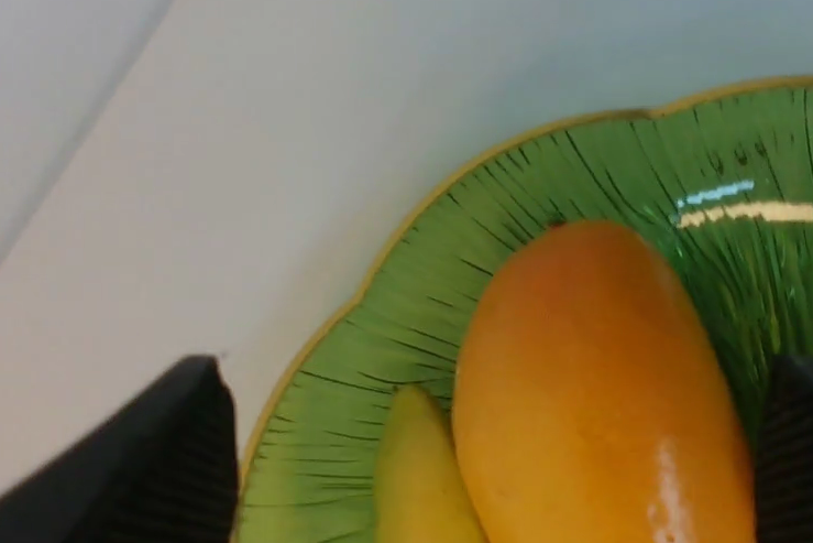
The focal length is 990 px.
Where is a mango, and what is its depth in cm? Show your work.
Location: (593, 401)
Edges: (453, 406), (727, 388)
Apparent span = √((727 - 453)² + (406 - 388)²) = 275 px
Actual span ≈ 6.1 cm
Distance from the camera = focal length × actual span / apparent span = 990 × 6.1 / 275 = 22.0 cm
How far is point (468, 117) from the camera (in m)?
0.300
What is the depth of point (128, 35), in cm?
33.7
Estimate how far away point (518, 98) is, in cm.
29.8
